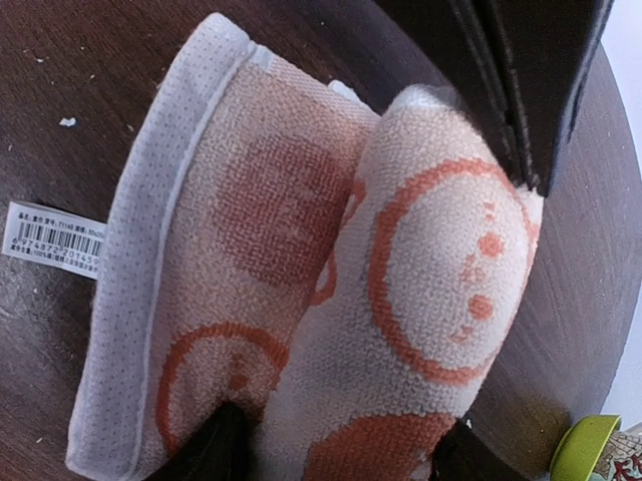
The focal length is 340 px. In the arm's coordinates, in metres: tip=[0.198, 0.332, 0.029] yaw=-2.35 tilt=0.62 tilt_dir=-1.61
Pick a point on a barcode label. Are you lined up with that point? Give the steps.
Barcode label: pixel (47, 235)
Spot straight below the gripper: (331, 420)
Error right in the image ~ -0.077 m
Error up in the image ~ 0.057 m
Image right, in the arm's axes = (cos(yaw), sin(yaw)) = (cos(-2.35), sin(-2.35)) = (-0.703, -0.711)
Image up, in the arm's axes = (-sin(yaw), cos(yaw)) = (0.711, -0.703)
Move = error right * image right + error up * image up = -0.077 * (-0.703, -0.711) + 0.057 * (0.711, -0.703) = (0.095, 0.015) m
New position = tip + move = (0.198, 0.332) + (0.095, 0.015) = (0.293, 0.347) m
Distance to move = sqrt(0.095**2 + 0.015**2) = 0.096 m
Lined up (within 0.02 m)? 0.096 >= 0.02, so no
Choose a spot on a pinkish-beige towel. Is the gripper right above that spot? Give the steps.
Pinkish-beige towel: pixel (395, 243)
Spot straight below the gripper: (331, 420)
Error right in the image ~ 0.003 m
Error up in the image ~ 0.054 m
Image right, in the arm's axes = (cos(yaw), sin(yaw)) = (cos(-2.35), sin(-2.35)) = (-0.703, -0.711)
Image up, in the arm's axes = (-sin(yaw), cos(yaw)) = (0.711, -0.703)
Move = error right * image right + error up * image up = 0.003 * (-0.703, -0.711) + 0.054 * (0.711, -0.703) = (0.036, -0.040) m
New position = tip + move = (0.198, 0.332) + (0.036, -0.040) = (0.234, 0.292) m
Distance to move = sqrt(0.036**2 + (-0.040)**2) = 0.054 m
Lined up (within 0.02 m)? 0.054 >= 0.02, so no
